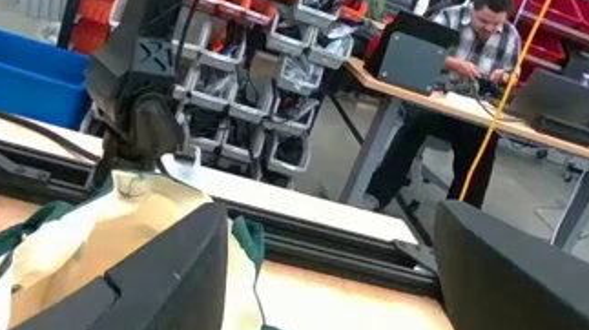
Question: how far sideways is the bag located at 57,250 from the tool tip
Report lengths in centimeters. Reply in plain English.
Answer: The left-right offset of the bag located at 57,250 with respect to the end effector is 12.0 cm left.

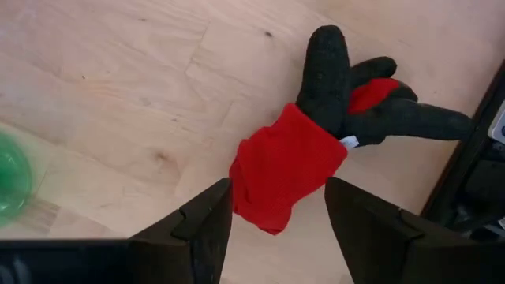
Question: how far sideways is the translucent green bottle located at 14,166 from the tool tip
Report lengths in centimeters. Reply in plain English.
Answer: The left-right offset of the translucent green bottle located at 14,166 with respect to the end effector is 20.5 cm left.

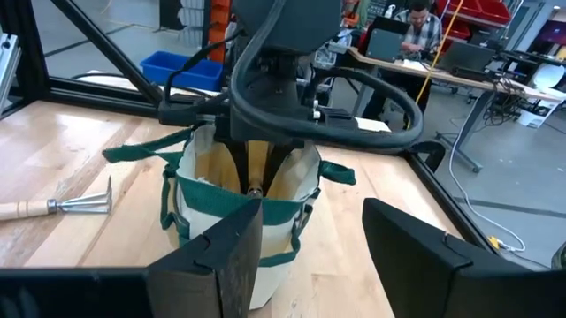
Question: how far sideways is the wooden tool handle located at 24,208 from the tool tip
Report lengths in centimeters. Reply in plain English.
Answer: The left-right offset of the wooden tool handle located at 24,208 with respect to the end effector is 28.4 cm left.

